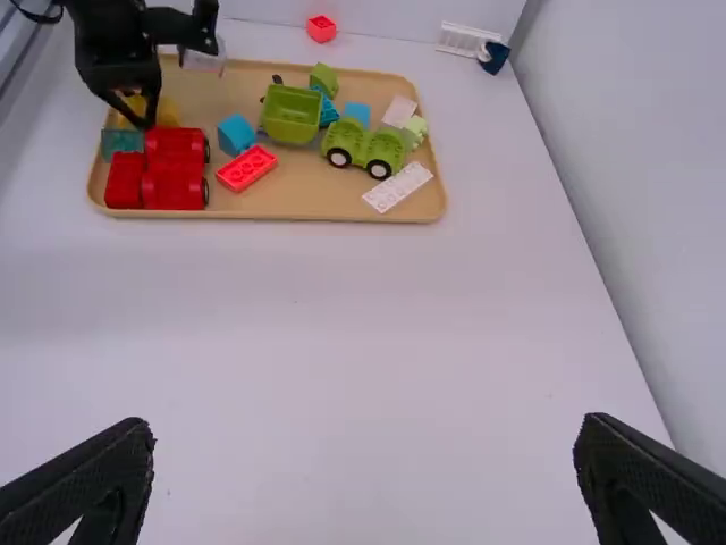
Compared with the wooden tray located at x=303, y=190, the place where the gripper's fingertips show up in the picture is lower.
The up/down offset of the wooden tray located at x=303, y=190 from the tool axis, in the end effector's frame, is 56 millimeters down.
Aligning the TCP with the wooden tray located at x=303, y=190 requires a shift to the left.
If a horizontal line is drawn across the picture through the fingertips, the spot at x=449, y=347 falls above it.
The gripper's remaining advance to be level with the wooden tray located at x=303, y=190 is 418 millimeters.
